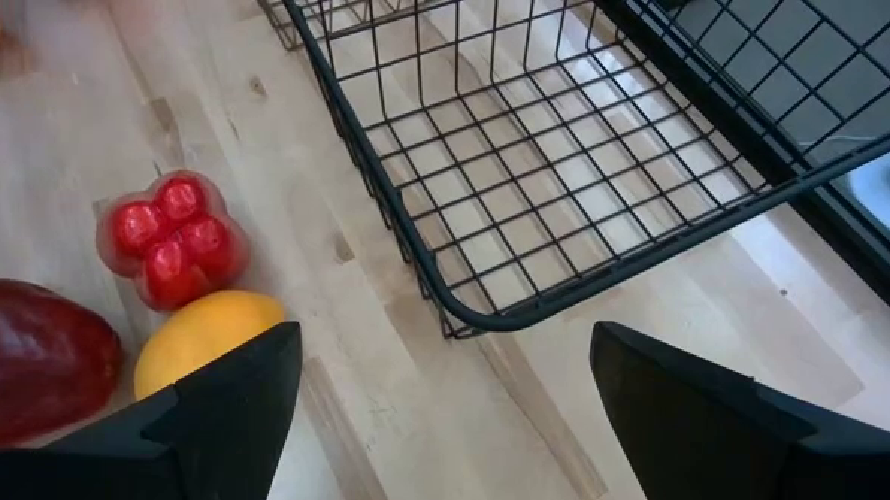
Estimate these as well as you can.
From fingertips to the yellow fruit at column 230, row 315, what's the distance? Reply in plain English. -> 14.9 cm from the fingertips.
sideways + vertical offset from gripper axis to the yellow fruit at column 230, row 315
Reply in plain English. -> Move the gripper 9.5 cm to the left and 4.5 cm down.
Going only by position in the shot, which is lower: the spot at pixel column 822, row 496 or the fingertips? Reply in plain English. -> The spot at pixel column 822, row 496 is lower in the shot.
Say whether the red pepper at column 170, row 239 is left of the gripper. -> Yes
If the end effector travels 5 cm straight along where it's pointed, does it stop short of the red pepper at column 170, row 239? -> Yes
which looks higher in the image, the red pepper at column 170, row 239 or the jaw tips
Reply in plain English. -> In the image, the red pepper at column 170, row 239 appears higher than the jaw tips.
